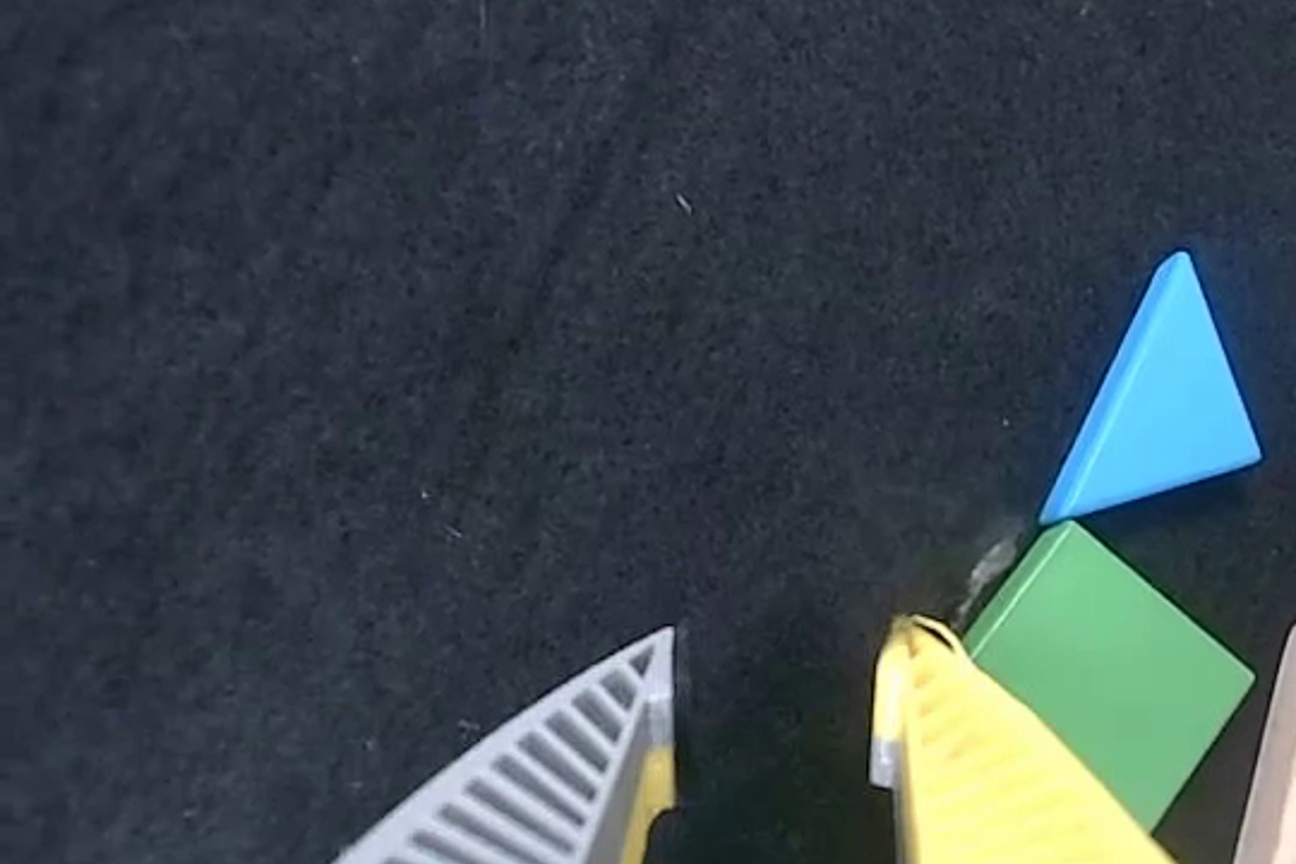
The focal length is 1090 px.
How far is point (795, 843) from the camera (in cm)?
14.7
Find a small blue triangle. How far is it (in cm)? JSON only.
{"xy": [1165, 426], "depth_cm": 15.5}
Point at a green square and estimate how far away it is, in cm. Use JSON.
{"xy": [1081, 637], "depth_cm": 14.8}
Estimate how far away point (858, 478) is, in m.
0.156
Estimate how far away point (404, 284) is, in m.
0.153
